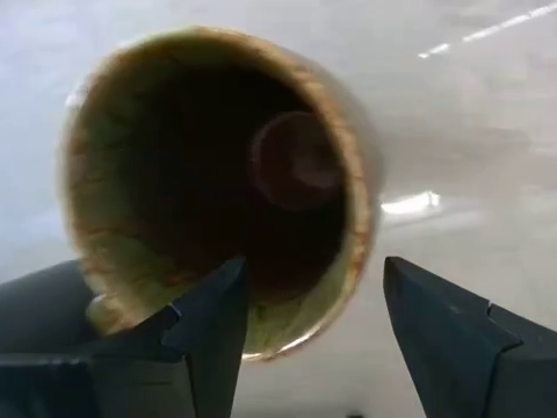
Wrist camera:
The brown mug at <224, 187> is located 0.097 metres from the end effector's fingertips.
